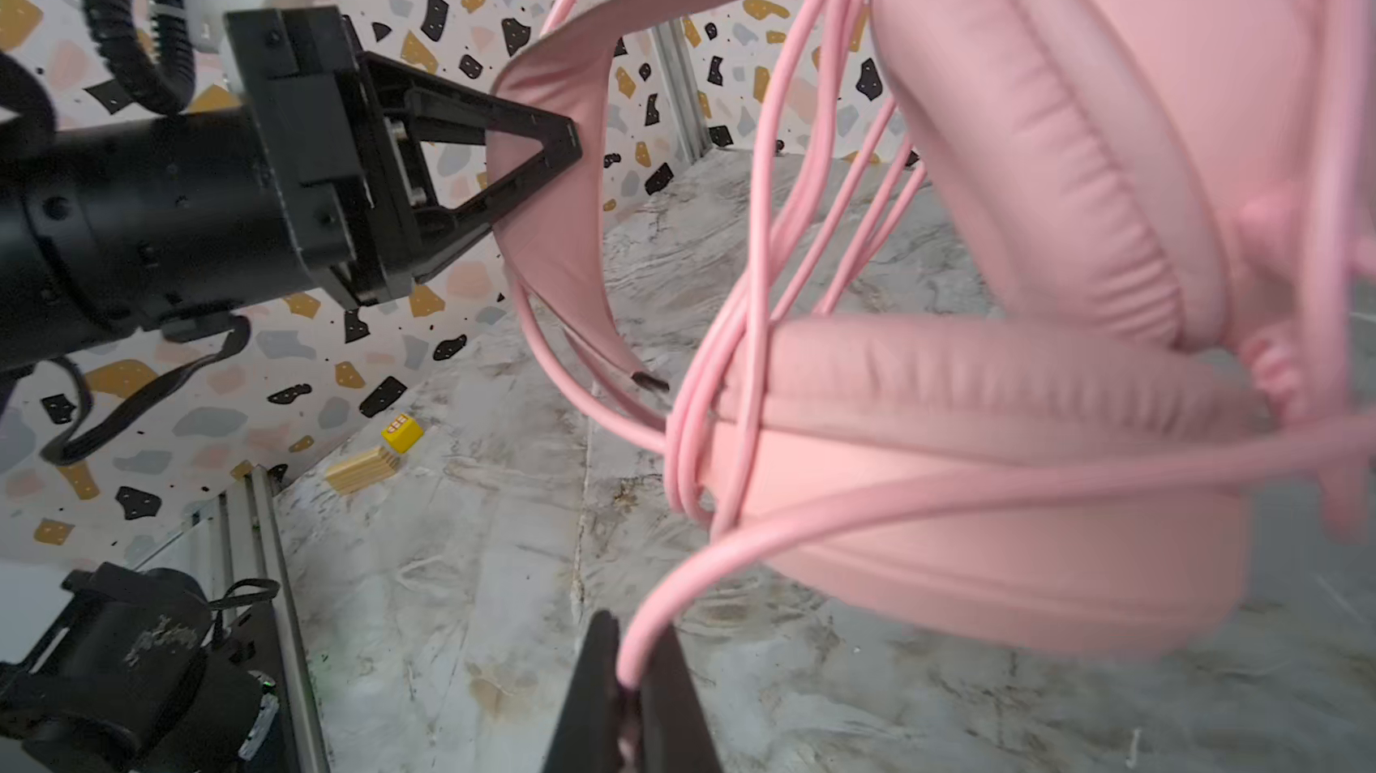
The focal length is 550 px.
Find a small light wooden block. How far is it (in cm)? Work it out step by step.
Pixel: (369, 467)
Endpoints: (331, 485), (395, 456)
Size in the image = √((395 - 331)² + (485 - 456)²) = 70 px
Physical size ≈ 6.7 cm
Distance = focal length × physical size / size in the image = 550 × 6.7 / 70 = 52.6 cm
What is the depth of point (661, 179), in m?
0.868
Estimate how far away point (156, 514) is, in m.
0.586
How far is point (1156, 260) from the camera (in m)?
0.081
